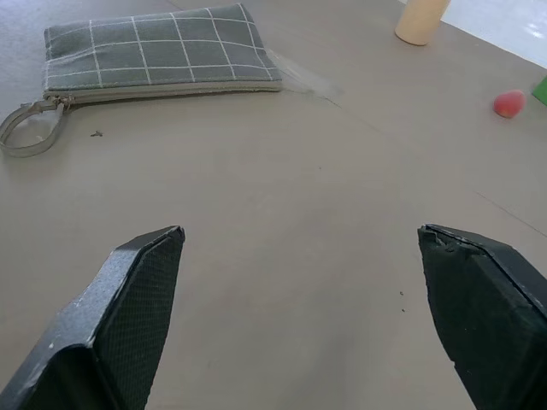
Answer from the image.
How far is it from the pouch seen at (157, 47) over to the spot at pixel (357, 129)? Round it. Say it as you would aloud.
nineteen centimetres

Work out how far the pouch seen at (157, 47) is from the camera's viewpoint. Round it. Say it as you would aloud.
twenty-eight centimetres

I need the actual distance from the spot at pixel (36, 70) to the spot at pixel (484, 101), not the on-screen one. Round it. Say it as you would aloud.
forty-seven centimetres

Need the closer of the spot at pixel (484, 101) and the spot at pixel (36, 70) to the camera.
the spot at pixel (36, 70)

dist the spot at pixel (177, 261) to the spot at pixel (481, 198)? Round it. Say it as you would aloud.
twenty-eight centimetres

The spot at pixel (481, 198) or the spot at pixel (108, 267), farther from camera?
the spot at pixel (481, 198)

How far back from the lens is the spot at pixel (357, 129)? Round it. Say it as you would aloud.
thirty-two centimetres

